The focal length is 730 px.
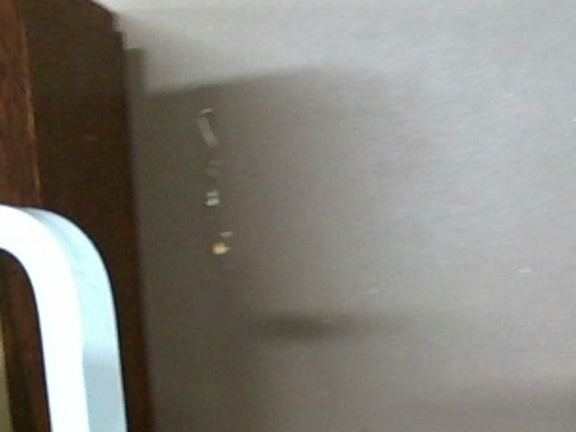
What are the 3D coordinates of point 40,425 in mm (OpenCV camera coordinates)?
(-56, 47, 165)

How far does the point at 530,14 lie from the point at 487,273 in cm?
8.7

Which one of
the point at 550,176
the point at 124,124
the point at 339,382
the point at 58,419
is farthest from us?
the point at 124,124

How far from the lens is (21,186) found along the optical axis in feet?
0.572

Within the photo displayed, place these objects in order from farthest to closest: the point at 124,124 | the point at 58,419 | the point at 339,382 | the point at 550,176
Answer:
1. the point at 124,124
2. the point at 339,382
3. the point at 550,176
4. the point at 58,419

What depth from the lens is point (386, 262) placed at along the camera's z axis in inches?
10.17

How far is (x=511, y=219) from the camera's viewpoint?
9.54 inches

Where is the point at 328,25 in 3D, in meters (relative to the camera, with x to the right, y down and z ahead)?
(0.015, -0.067, 0.268)

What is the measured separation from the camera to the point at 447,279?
0.250m

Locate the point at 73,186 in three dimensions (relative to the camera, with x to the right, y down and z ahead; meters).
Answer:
(-0.071, -0.009, 0.254)

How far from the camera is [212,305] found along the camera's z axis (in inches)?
11.15

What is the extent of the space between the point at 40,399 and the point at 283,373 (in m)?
0.120

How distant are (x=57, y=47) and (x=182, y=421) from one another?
14.3 centimetres

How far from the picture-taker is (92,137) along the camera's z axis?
0.876 feet

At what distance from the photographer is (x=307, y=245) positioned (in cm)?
27.0

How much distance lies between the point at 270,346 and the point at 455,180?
0.093 metres

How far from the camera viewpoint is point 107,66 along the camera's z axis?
0.283 metres

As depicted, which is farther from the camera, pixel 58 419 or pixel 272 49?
pixel 272 49

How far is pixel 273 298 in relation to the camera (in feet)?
0.899

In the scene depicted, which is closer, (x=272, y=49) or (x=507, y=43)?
(x=507, y=43)

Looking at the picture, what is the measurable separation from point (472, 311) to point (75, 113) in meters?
0.151

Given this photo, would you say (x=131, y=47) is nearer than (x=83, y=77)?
No

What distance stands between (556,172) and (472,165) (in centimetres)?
2.8
